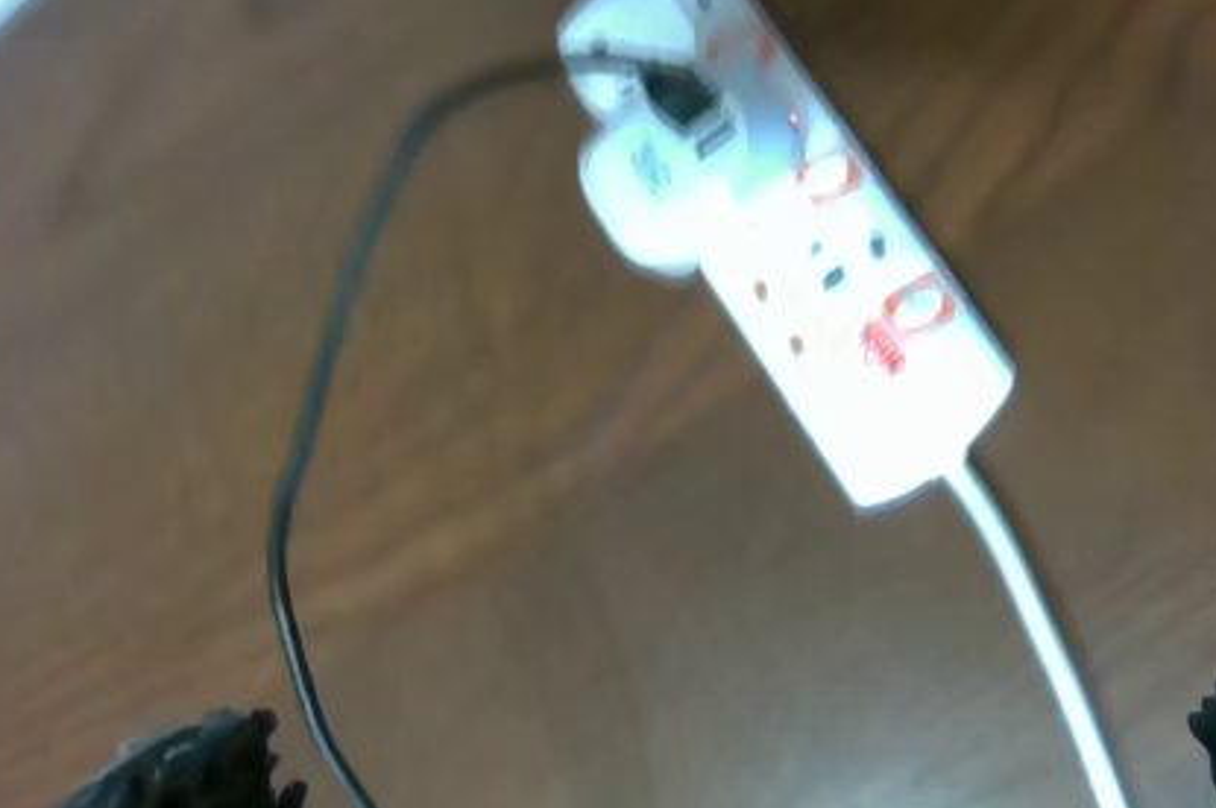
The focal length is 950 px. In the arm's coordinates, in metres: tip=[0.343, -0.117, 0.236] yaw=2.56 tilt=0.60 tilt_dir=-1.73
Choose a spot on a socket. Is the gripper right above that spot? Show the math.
Socket: pixel (789, 218)
Going straight down, the gripper lands at: (903, 597)
Offset right in the image ≈ -0.034 m
Offset up in the image ≈ 0.128 m
Image right, in the arm's axes = (cos(yaw), sin(yaw)) = (cos(2.56), sin(2.56)) = (-0.836, 0.549)
Image up, in the arm's axes = (-sin(yaw), cos(yaw)) = (-0.549, -0.836)
Move = offset right × image right + offset up × image up = -0.034 × (-0.836, 0.549) + 0.128 × (-0.549, -0.836) = (-0.042, -0.126) m
Goal = tip + move = (0.343, -0.117) + (-0.042, -0.126) = (0.301, -0.243) m
Length of the move = √((-0.042)² + (-0.126)²) = 0.133 m
Lined up (within 0.02 m)? 0.133 ≥ 0.02, so no
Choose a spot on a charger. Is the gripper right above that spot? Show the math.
Charger: pixel (649, 191)
Going straight down, the gripper lands at: (903, 597)
Offset right in the image ≈ -0.071 m
Offset up in the image ≈ 0.128 m
Image right, in the arm's axes = (cos(yaw), sin(yaw)) = (cos(2.56), sin(2.56)) = (-0.836, 0.549)
Image up, in the arm's axes = (-sin(yaw), cos(yaw)) = (-0.549, -0.836)
Move = offset right × image right + offset up × image up = -0.071 × (-0.836, 0.549) + 0.128 × (-0.549, -0.836) = (-0.011, -0.146) m
Goal = tip + move = (0.343, -0.117) + (-0.011, -0.146) = (0.332, -0.263) m
Length of the move = √((-0.011)² + (-0.146)²) = 0.146 m
Lined up (within 0.02 m)? 0.146 ≥ 0.02, so no
